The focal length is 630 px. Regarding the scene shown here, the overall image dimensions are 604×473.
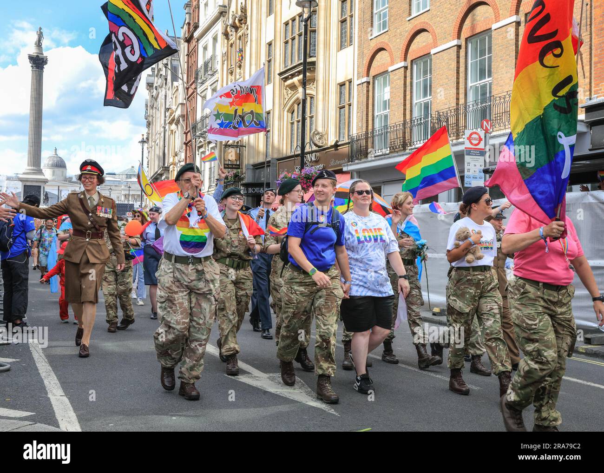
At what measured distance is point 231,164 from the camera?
3744 centimetres

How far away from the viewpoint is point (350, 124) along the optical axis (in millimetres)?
25844

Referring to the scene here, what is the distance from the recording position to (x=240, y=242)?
7.21m

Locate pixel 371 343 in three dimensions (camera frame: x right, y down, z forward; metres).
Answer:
(0.67, 1.02, 6.00)

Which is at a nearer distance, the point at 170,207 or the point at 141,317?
the point at 170,207

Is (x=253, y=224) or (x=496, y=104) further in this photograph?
(x=496, y=104)

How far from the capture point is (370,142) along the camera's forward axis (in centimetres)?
2391

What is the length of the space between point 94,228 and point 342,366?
3.39 metres

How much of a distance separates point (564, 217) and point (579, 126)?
11.9 meters

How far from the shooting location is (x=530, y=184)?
423 centimetres

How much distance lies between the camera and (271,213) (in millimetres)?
9469

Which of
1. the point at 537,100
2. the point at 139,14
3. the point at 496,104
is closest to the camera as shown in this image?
the point at 537,100

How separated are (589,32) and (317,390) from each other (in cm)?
1284

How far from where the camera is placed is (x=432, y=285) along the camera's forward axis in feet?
46.5

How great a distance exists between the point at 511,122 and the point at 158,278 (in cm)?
336

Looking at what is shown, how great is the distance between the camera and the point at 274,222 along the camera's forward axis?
749 centimetres

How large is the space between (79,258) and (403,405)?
13.8ft

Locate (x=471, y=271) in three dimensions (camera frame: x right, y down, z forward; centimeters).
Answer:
(166, 34, 614)

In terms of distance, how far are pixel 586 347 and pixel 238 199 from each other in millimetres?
5328

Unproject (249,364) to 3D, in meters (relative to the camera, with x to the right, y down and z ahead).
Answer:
(-0.60, 1.47, 7.14)

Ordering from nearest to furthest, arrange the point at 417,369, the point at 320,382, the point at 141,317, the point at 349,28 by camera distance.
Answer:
the point at 320,382 < the point at 417,369 < the point at 141,317 < the point at 349,28

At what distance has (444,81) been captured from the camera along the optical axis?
20016 millimetres

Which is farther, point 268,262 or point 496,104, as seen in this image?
point 496,104
